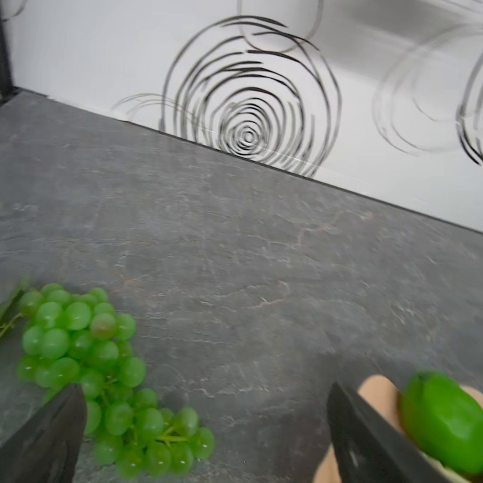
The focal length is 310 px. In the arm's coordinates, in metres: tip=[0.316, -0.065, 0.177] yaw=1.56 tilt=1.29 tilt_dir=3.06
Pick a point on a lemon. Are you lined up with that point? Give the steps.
Lemon: at (446, 423)
Going straight down, the gripper lands: below the picture
Error right in the picture ≈ 0.195 m
Error up in the picture ≈ 0.029 m
Picture right, in the arm's axes = (cos(yaw), sin(yaw)) = (cos(1.56), sin(1.56)) = (0.011, 1.000)
Picture up, in the arm's axes = (-sin(yaw), cos(yaw)) = (-1.000, 0.011)
Move = error right × picture right + error up × picture up = 0.195 × (0.011, 1.000) + 0.029 × (-1.000, 0.011) = (-0.027, 0.195) m
New position = tip + move = (0.316, -0.065) + (-0.027, 0.195) = (0.289, 0.130) m
Distance to move = √((-0.027)² + 0.195²) = 0.197 m
Lined up (within 0.02 m)? 0.197 ≥ 0.02, so no
